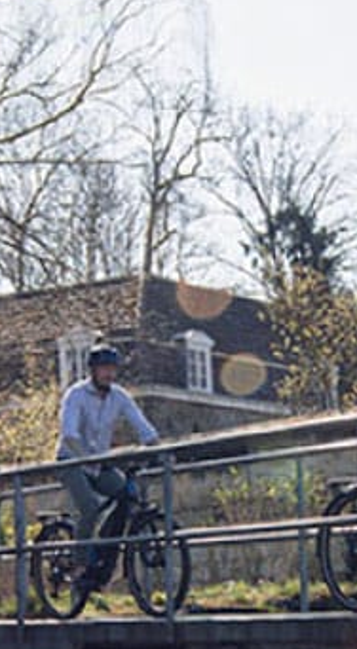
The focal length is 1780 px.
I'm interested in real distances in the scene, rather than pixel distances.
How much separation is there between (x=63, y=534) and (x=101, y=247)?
2853cm

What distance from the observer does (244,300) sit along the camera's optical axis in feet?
153

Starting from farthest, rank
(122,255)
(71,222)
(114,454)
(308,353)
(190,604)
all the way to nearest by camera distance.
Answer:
(122,255) → (308,353) → (71,222) → (190,604) → (114,454)

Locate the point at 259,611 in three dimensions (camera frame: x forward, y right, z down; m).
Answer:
(14.40, 0.66, 2.33)

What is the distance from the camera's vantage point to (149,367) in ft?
132

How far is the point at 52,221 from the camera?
22.1 m

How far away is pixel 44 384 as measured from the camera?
101 feet

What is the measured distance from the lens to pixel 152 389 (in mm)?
39814

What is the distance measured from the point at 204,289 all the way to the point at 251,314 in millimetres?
2644

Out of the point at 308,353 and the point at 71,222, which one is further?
the point at 308,353

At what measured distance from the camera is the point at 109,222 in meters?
42.4

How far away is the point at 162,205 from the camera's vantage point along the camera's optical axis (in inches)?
1663

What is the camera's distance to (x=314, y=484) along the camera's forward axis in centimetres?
1755

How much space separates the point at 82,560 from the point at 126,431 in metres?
21.6

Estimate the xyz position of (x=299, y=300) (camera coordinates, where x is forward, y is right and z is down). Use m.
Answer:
(33.03, 2.23, -0.44)

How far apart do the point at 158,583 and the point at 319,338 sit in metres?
14.7

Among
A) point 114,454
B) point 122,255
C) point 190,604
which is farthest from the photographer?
point 122,255

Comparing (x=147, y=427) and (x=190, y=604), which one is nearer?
(x=147, y=427)

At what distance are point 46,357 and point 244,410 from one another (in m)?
9.47

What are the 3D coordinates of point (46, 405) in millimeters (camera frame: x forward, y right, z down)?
(23983, -1779, 1087)

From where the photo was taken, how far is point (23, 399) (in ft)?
88.6

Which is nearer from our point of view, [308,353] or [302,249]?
[308,353]

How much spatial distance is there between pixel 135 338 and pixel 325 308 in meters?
9.24
